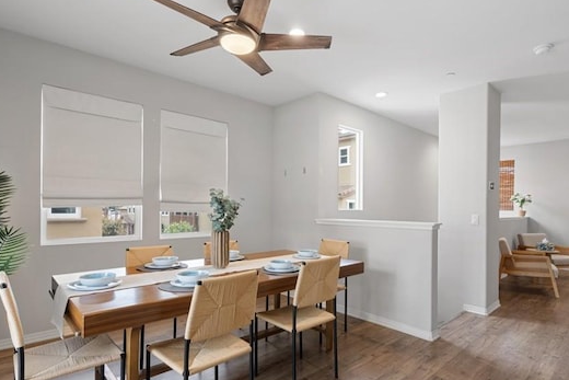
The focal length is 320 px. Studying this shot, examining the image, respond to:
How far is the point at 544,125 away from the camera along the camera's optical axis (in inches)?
229

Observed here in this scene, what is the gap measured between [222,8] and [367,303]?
10.7ft

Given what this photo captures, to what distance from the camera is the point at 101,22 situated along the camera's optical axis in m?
2.92

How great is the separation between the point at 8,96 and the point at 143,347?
2.58 metres

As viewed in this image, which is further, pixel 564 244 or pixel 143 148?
pixel 564 244

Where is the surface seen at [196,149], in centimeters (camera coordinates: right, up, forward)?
(-114, 52, 431)

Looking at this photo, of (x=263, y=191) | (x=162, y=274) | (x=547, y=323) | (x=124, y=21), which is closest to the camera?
(x=162, y=274)

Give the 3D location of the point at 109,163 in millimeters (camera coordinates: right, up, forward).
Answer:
(-1896, 279, 3631)

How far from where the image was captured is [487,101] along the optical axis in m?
3.90

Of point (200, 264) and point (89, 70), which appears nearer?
point (200, 264)

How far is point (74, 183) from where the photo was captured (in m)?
3.40

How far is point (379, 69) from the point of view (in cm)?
367

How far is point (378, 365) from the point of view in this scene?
8.48 ft

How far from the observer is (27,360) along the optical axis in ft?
5.80

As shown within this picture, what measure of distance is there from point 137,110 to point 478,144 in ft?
13.5

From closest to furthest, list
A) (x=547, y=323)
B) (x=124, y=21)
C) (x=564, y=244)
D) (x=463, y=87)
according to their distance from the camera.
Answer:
1. (x=124, y=21)
2. (x=547, y=323)
3. (x=463, y=87)
4. (x=564, y=244)

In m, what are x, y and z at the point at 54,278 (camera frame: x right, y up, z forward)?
(-1.55, -0.60, 2.23)

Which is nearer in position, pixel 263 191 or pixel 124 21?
pixel 124 21

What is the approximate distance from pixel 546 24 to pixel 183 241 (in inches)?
169

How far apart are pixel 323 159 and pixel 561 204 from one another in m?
6.06

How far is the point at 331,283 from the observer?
2.45 metres

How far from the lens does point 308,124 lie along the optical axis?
15.2 feet

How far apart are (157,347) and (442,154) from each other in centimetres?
401
